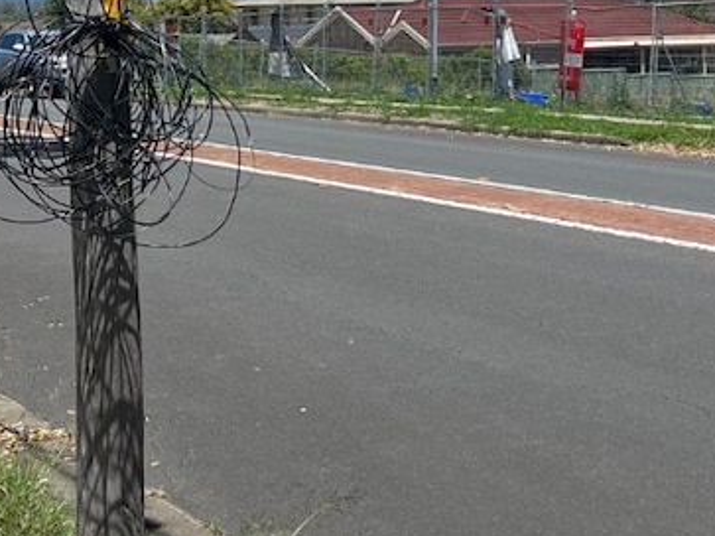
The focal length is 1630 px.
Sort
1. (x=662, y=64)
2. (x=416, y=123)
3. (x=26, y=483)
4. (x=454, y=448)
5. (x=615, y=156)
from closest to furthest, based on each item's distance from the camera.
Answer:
(x=26, y=483) < (x=454, y=448) < (x=615, y=156) < (x=416, y=123) < (x=662, y=64)

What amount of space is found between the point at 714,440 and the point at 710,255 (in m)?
5.05

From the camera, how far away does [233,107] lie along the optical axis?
213 inches

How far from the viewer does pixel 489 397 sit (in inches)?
326

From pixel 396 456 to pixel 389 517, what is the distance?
0.82 m

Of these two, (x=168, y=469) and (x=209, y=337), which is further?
(x=209, y=337)

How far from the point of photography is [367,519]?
647 centimetres

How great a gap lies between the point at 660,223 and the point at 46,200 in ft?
33.0

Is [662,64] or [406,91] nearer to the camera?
[406,91]

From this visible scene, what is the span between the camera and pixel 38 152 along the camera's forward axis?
4701 millimetres

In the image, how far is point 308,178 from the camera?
18.3 metres

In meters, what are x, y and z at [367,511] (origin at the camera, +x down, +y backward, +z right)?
(0.97, -6.56, 0.04)

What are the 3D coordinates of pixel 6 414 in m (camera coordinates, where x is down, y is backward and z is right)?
(0.71, -7.73, -1.68)

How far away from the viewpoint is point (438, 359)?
9.11 metres

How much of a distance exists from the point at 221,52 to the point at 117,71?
124 feet

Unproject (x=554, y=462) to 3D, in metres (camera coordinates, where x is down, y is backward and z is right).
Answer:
(0.84, -7.21, 0.85)

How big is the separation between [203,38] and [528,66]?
779cm

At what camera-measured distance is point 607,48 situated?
5173 centimetres

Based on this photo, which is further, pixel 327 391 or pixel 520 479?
pixel 327 391

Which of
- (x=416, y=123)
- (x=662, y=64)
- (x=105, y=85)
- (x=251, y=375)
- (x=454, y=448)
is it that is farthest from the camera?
(x=662, y=64)

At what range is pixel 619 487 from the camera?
270 inches

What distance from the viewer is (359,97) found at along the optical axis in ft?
116

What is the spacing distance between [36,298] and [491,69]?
24500 millimetres
